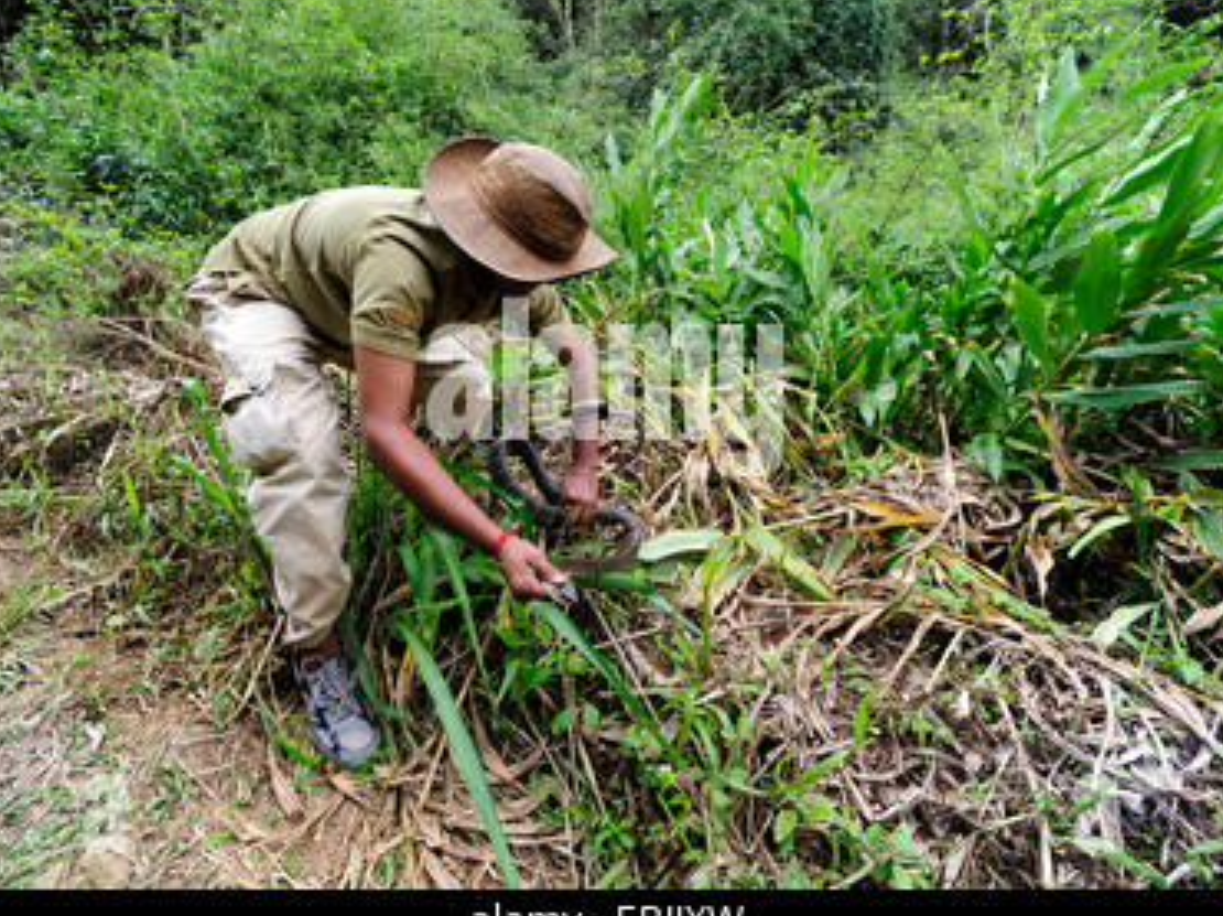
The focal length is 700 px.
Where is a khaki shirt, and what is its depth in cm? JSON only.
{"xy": [365, 269], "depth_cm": 134.7}
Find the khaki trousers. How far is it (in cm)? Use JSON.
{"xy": [312, 434], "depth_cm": 145.5}
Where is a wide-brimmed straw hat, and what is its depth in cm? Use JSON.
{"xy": [513, 209], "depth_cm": 137.9}
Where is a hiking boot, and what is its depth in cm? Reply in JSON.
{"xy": [338, 712], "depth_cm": 147.7}
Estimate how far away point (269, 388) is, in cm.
146.7
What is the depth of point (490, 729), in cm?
149.1
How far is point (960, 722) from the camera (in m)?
1.280
